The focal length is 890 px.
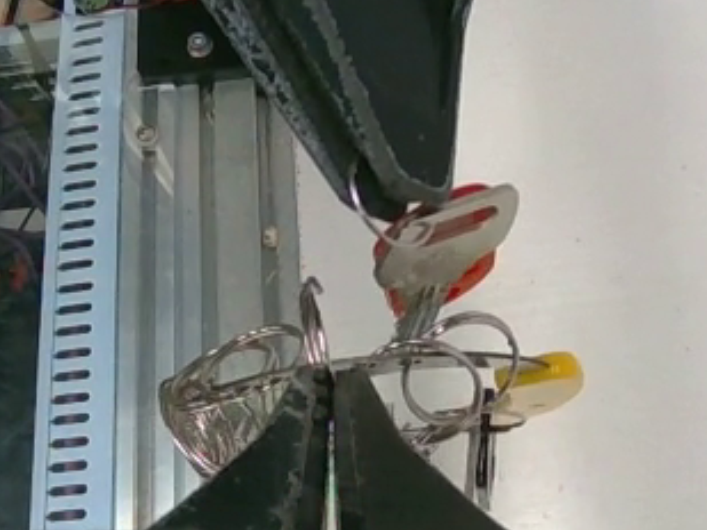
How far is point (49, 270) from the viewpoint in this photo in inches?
17.17

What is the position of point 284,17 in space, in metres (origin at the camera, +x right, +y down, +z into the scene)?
(-0.009, -0.034, 0.122)

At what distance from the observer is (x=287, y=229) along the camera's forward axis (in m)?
0.432

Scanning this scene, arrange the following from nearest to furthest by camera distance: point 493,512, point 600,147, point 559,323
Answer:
point 493,512 < point 559,323 < point 600,147

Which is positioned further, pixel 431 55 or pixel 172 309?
pixel 172 309

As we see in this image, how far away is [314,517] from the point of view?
0.277ft

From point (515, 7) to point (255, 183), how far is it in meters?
0.164

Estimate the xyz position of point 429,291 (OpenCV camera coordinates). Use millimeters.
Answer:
(12, 4, 147)

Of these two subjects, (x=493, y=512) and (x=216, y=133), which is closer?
(x=493, y=512)

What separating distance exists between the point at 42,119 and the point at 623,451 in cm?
33.4

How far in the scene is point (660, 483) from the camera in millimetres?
369

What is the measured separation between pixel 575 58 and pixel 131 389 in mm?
271

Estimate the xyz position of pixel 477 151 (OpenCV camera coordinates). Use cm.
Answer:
(6.0, -5.5, 43.6)

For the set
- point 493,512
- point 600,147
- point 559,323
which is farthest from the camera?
point 600,147

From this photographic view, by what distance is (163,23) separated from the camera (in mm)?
477

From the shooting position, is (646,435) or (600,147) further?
(600,147)

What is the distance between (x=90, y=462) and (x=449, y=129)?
0.316 meters

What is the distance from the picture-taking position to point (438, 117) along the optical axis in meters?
0.132

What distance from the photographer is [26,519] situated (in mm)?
391

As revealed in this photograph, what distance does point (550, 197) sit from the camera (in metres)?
0.422

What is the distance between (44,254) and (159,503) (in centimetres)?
14.0

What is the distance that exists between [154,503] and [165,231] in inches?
5.15

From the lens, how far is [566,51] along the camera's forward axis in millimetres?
452
